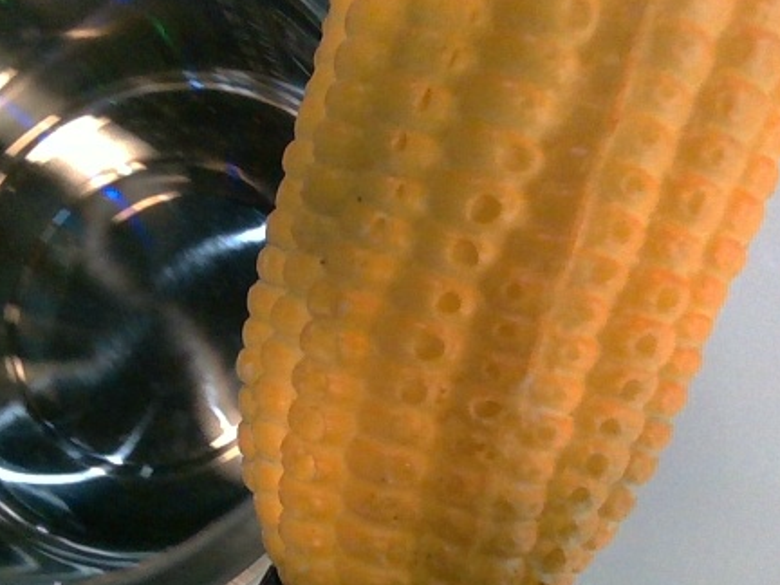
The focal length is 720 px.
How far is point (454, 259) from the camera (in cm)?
6.3
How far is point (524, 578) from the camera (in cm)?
6.7
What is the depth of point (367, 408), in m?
0.07
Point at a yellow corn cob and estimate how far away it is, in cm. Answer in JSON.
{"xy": [547, 120], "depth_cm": 6.1}
